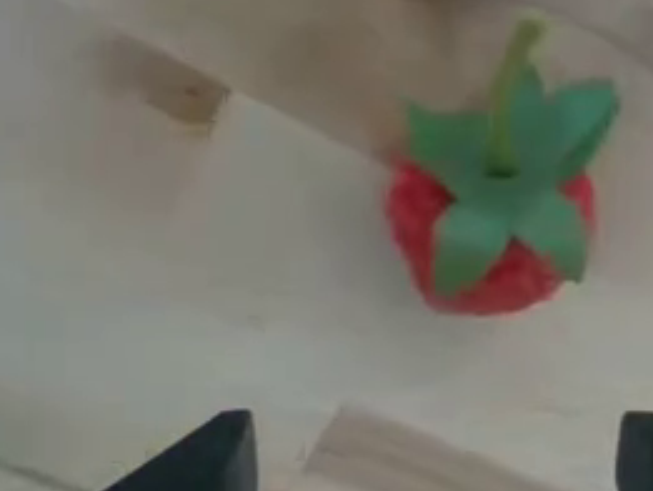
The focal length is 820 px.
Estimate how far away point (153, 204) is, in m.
0.140
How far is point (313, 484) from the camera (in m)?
0.167
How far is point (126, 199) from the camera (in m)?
0.140
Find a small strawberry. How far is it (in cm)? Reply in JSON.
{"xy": [489, 201], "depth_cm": 11.7}
